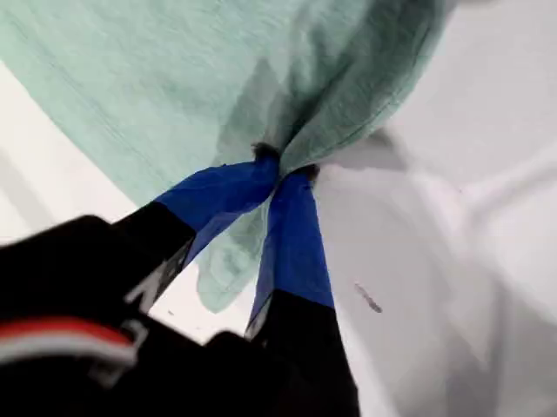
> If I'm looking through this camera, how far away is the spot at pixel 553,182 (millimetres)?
125
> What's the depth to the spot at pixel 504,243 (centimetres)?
14.0
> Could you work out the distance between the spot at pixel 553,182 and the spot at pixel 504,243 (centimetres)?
2.5
